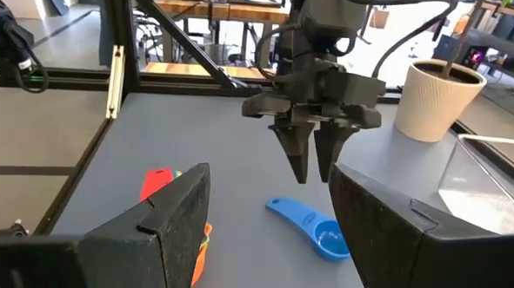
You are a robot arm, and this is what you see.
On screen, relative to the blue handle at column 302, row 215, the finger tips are higher.
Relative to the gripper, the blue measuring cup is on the right.
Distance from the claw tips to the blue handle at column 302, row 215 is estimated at 28.8 centimeters.
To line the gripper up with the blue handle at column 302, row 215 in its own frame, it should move 5.9 centimeters right and 17.8 centimeters down.
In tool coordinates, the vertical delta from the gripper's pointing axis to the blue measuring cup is 18.1 centimeters down.
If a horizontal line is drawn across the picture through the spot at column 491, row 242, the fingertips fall above it.
